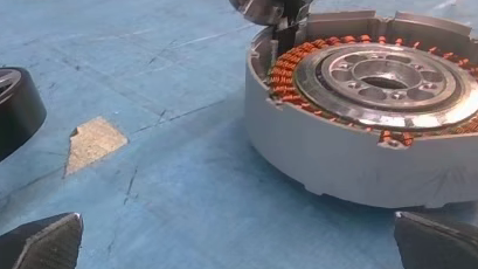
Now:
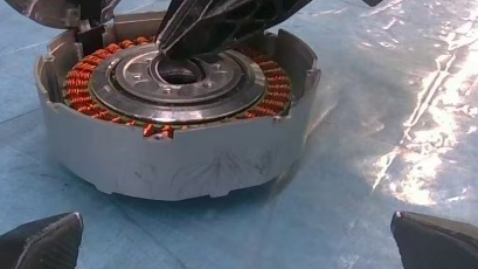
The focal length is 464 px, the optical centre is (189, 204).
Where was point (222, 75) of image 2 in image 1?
[436, 81]
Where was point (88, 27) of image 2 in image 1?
[286, 25]
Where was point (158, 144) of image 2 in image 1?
[391, 150]
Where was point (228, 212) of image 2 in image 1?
hidden
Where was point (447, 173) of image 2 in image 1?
out of view
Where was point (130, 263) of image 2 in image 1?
[340, 267]
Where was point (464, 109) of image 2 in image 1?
out of view
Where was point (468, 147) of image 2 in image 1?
out of view
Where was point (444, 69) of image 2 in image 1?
out of view
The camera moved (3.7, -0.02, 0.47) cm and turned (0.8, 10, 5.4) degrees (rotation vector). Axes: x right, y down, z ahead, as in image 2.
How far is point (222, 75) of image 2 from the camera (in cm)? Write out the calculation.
In image 1: (436, 81)
Lens distortion: small
Corrected for the turn = (436, 81) rotated by (-0.8, -10, -5.4) degrees = (328, 79)
Disparity in x = 328 − 222 = 106 px
Pixels from centre = 328 − 189 = 139 px
Depth = (focal length × move right − pixels from centre × move ahead) / disparity = (464 × 3.7 − 139 × 0.47) / 106 = (1716.8 − 65.33) / 106 = 1651.47 / 106 = 15.6 cm
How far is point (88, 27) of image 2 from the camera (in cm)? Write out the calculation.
In image 1: (286, 25)
Lens distortion: small
Corrected for the turn = (286, 25) rotated by (-0.8, -10, -5.4) degrees = (187, 31)
Disparity in x = 187 − 88 = 99 px
Pixels from centre = 187 − 189 = -2 px
Depth = (focal length × move right − pixels from centre × move ahead) / disparity = (464 × 3.7 − (-2) × 0.47) / 99 = (1716.8 − (-0.94)) / 99 = 1717.74 / 99 = 17.4 cm
